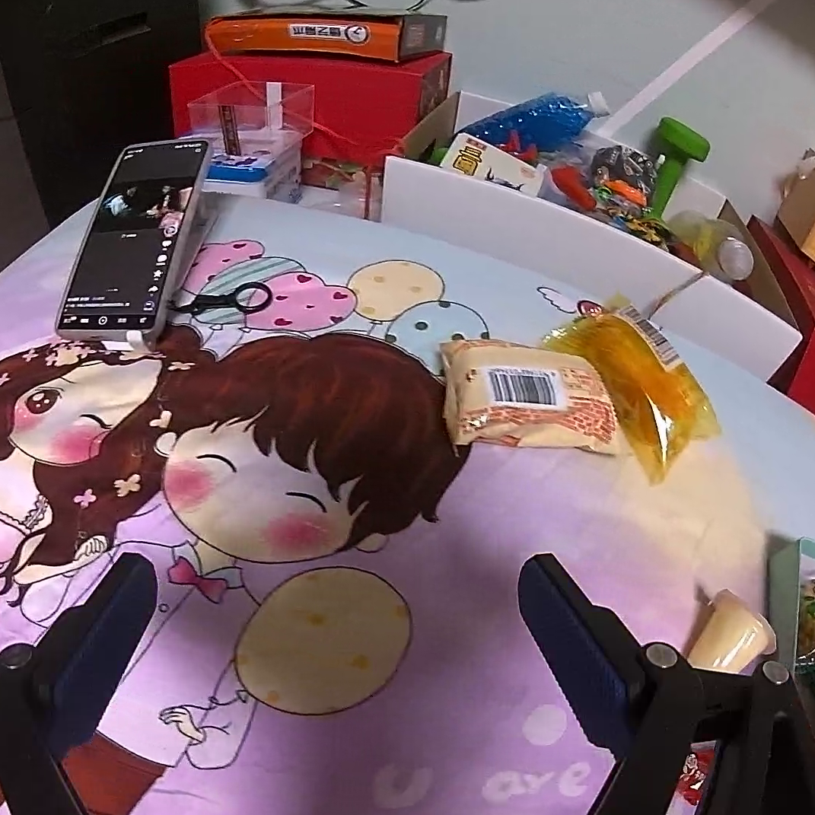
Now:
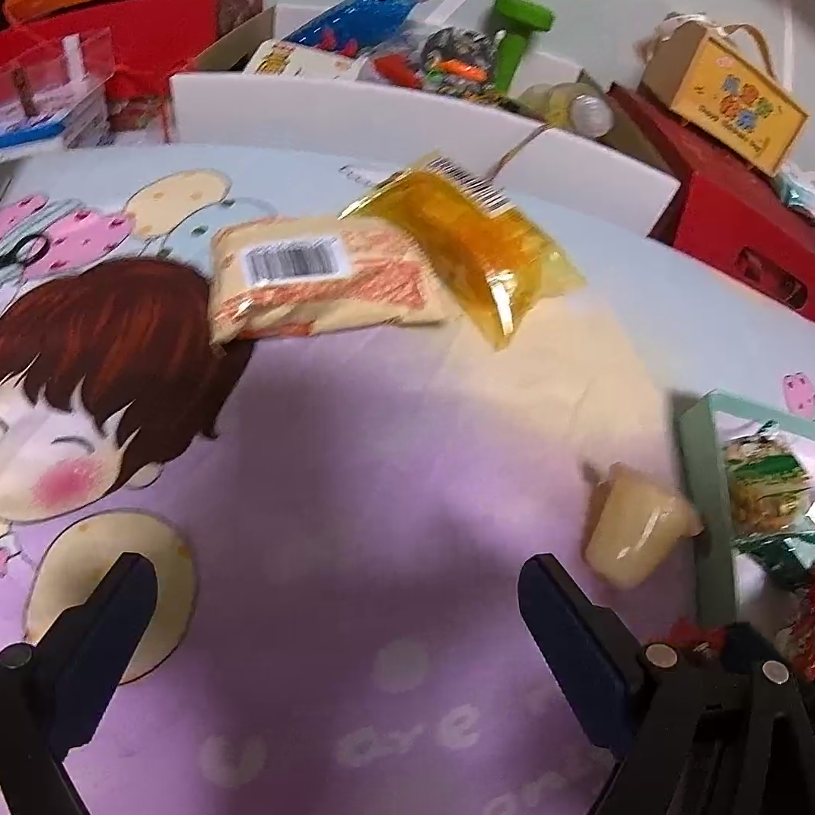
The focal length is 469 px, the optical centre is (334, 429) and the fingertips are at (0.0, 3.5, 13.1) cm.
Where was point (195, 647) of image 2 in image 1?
[394, 690]
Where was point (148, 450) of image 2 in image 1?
[377, 521]
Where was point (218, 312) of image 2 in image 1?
[461, 419]
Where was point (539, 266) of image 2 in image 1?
[695, 418]
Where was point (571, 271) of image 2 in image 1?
[714, 422]
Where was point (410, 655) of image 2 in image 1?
[553, 718]
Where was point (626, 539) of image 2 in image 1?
[720, 652]
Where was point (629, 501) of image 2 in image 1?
[727, 621]
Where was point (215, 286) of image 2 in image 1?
[457, 393]
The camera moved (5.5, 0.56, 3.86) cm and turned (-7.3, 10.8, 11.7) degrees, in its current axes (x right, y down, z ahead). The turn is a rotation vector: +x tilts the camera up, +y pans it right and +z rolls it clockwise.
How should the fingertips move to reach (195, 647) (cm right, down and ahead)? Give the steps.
In image 1: (394, 690)
Lens distortion: too large to triangulate
Depth by eye ≈ 13.5 cm
Right of the camera ≈ -4.5 cm
Down from the camera ≈ 7.1 cm
Offset = (right, down, depth) - fingertips = (-4.5, 7.1, 13.5) - (0.0, 3.5, 13.1) = (-4.5, 3.6, 0.4) cm
Is that point where the fingertips would close? no
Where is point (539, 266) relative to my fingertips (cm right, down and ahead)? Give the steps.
In image 1: (695, 418)
Lens distortion: significant, but it mostly cancels in the depth
Without the rotation = (695, 418) rotated by (7.3, -10.8, -11.7) degrees = (562, 304)
Disparity in y = 304 - 266 = 38 px
Pixels from centre = 304 - 429 = -125 px
Depth = (focal length · move down - pixels from centre · move ahead) / disparity = (469 · 0.56 - (-125) · 3.86) / 38 = (262.64 - (-482.5)) / 38 = 745.14 / 38 = 19.6 cm
Right of the camera ≈ 9.7 cm
Down from the camera ≈ -7.6 cm
Offset = (right, down, depth) - fingertips = (9.7, -7.6, 19.6) - (0.0, 3.5, 13.1) = (9.7, -11.1, 6.5) cm
Is that point where the fingertips would close? no
